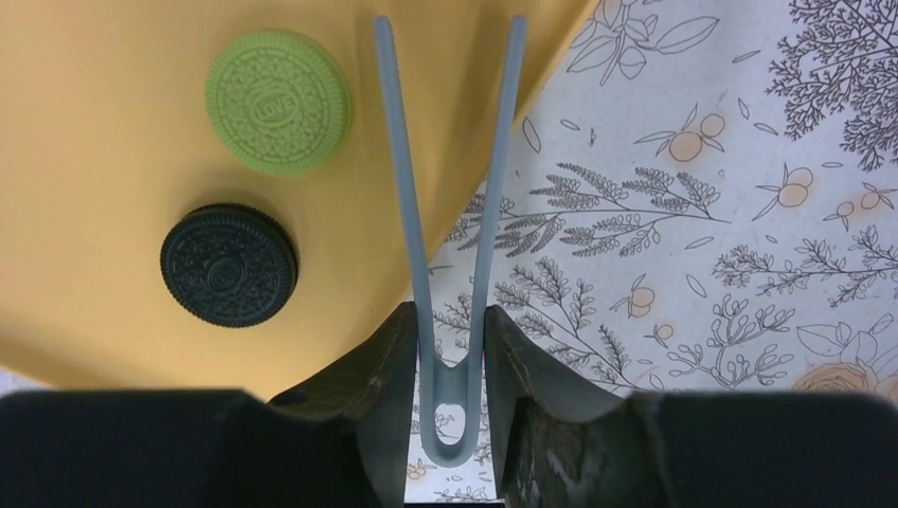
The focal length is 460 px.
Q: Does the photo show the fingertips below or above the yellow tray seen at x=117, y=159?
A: Below.
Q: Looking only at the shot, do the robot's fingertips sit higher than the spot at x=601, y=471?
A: Yes.
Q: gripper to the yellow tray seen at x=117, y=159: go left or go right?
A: Left.
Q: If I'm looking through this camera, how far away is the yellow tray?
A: 15.7 cm.
